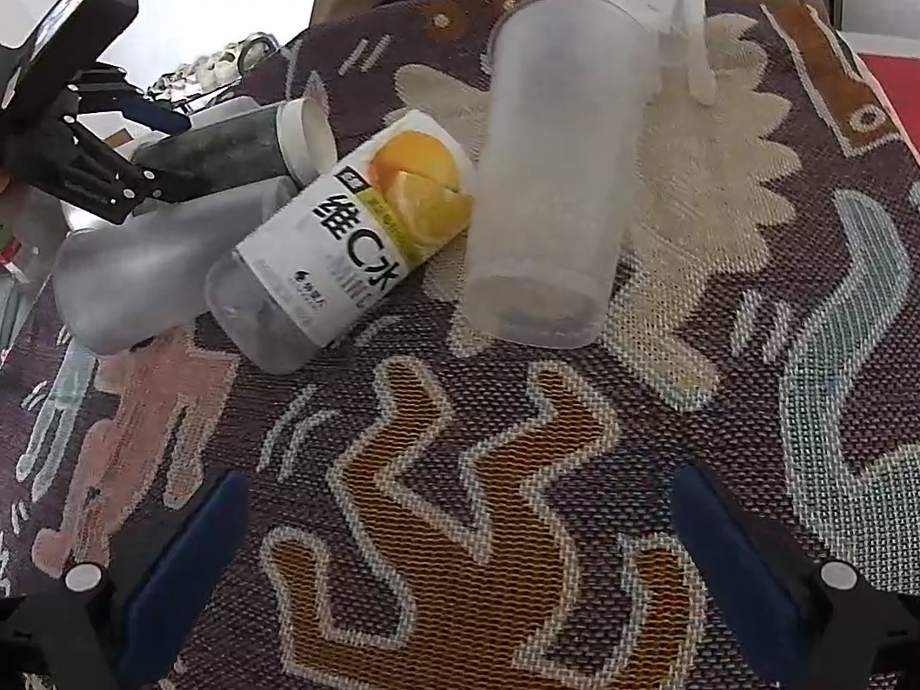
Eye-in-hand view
To widen the gap between the labelled bottle at pixel column 301, row 280 and the frosted tumbler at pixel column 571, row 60 by moving only the frosted tumbler, should it be shoved left or right in the image?
1. left
2. right
=> 2
Would someone who claims the labelled bottle at pixel column 301, row 280 lies left of the image centre be mistaken?
1. no
2. yes
=> 1
Reading the photo row by row from the bottom, which of the frosted tumbler or the labelled bottle at pixel column 301, row 280 would you reach first?
1. the frosted tumbler
2. the labelled bottle
=> 2
After turning the picture upside down, would the frosted tumbler end up nearer the bottom edge than the labelled bottle at pixel column 301, row 280?
1. no
2. yes
=> 2
